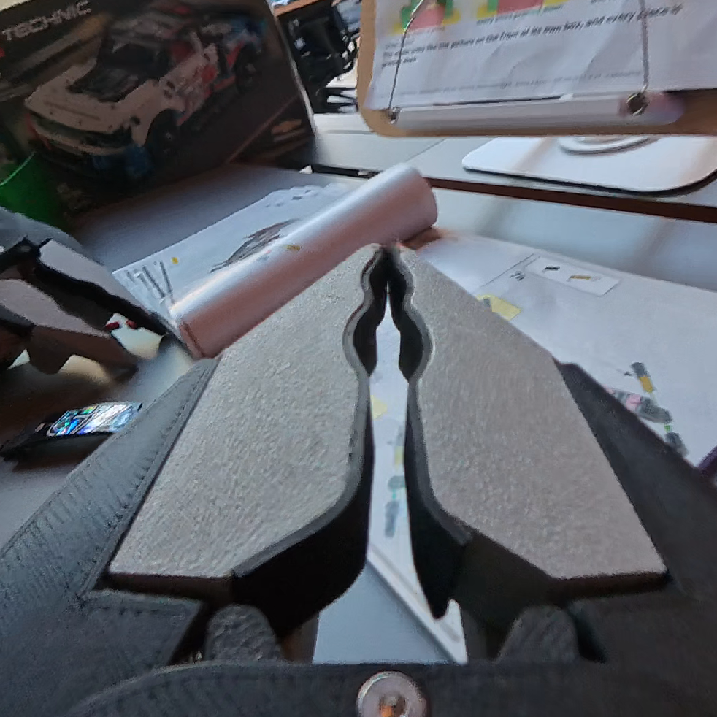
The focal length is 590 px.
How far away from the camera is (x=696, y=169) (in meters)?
0.363

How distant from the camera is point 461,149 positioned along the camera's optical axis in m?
0.559

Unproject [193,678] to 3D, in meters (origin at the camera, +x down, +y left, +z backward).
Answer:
(0.028, 0.014, -0.056)

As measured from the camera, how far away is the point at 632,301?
0.279 meters

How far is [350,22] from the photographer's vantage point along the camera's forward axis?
4.302 metres

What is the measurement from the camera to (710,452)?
7.92 inches

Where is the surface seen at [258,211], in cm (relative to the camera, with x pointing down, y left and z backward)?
(-15.5, 10.1, -59.6)

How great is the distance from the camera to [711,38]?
274 mm

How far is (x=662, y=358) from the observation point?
24.3 cm

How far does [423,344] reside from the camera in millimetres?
101

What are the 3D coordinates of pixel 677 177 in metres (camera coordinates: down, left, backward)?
(-0.120, -0.209, -0.363)

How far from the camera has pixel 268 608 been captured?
0.071 m
